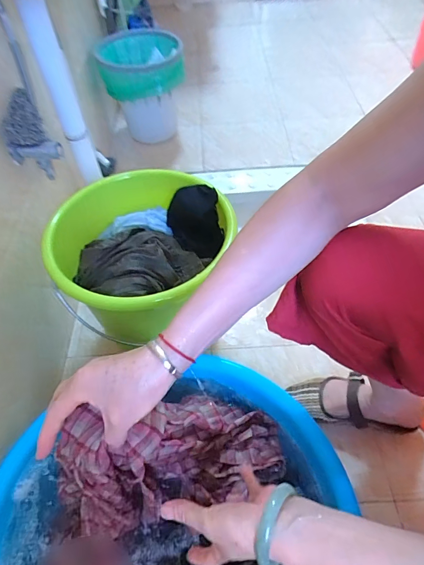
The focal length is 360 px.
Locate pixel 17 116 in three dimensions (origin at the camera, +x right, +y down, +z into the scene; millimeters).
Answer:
(-325, -277, 599)

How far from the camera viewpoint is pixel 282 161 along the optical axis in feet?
3.86

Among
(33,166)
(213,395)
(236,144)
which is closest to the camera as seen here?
(213,395)

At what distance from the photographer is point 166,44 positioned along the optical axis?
1.23 meters

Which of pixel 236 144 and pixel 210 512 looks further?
pixel 236 144

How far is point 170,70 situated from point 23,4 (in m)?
0.52

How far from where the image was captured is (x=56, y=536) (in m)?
0.49

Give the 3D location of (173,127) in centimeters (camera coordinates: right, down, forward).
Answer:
(-13.8, -55.2, 127.5)

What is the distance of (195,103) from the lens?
1.27 meters

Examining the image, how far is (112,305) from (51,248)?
0.417ft

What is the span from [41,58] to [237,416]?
79.4 cm

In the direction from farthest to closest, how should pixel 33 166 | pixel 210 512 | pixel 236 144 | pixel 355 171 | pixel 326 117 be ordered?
pixel 326 117 → pixel 236 144 → pixel 33 166 → pixel 210 512 → pixel 355 171

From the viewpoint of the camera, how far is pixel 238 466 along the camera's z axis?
50.6 cm

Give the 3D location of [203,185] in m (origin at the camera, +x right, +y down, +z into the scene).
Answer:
(-0.016, -0.179, 0.662)

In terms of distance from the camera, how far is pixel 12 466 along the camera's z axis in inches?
20.49

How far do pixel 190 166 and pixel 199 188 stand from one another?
59.4 centimetres

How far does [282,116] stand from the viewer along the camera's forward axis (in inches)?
51.52

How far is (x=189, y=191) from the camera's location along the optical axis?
2.150 feet

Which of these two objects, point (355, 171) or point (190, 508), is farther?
point (190, 508)

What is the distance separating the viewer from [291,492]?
324mm

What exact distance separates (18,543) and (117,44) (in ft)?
3.98

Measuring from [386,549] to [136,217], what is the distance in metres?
0.59

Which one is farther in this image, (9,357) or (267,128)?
(267,128)
